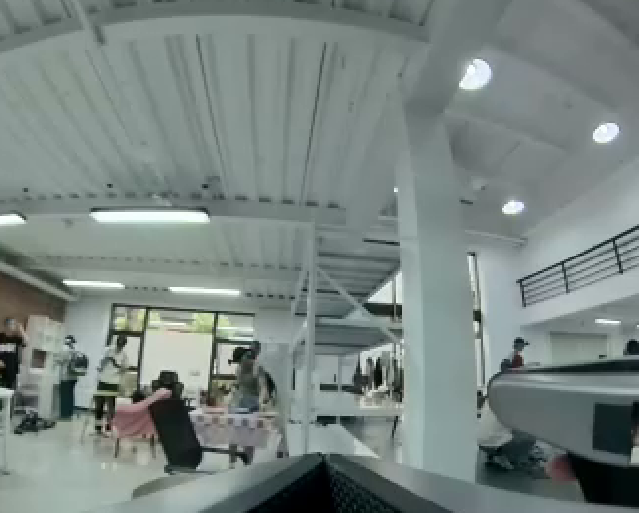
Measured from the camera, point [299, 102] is 195.6 centimetres away.
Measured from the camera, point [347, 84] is 180.3 centimetres away.
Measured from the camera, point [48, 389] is 368.5 centimetres away.
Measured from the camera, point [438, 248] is 126.7 centimetres away.
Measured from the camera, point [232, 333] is 458.6 centimetres away.
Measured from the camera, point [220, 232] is 372.4 centimetres away.
